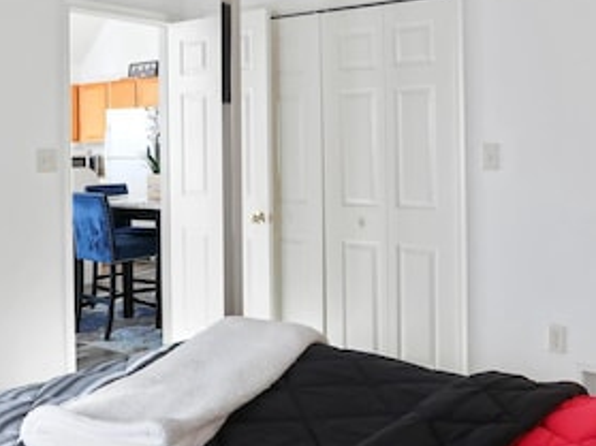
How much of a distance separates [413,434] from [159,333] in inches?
146

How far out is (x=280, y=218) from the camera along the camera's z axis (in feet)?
13.9

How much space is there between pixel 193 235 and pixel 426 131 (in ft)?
4.84

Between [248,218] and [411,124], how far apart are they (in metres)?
1.03

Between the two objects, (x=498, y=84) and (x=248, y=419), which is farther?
(x=498, y=84)

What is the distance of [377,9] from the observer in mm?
3762

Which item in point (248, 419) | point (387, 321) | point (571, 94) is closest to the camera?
point (248, 419)

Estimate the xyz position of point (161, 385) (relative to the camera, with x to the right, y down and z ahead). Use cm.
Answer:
(-29, 34, 162)

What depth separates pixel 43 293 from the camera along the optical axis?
3.69 metres

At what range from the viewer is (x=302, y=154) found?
4.11m

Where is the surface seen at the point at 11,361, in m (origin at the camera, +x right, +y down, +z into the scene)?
(-1.36, 0.65, 3.57)

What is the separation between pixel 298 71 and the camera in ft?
13.4

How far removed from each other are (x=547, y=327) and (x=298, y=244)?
1.37m

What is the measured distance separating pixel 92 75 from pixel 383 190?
14.7 feet

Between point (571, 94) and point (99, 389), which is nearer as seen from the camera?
point (99, 389)

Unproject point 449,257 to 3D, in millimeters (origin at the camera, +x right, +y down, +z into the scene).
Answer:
(713, 150, 3666)

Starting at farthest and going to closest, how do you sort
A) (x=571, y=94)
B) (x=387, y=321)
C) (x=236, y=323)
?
(x=387, y=321), (x=571, y=94), (x=236, y=323)

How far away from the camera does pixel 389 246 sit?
385 centimetres

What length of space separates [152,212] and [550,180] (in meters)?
2.87

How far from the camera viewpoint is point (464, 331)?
3.65m

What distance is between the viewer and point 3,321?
351 cm

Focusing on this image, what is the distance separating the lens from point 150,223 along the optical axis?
5.68 m

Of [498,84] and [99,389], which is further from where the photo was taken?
[498,84]
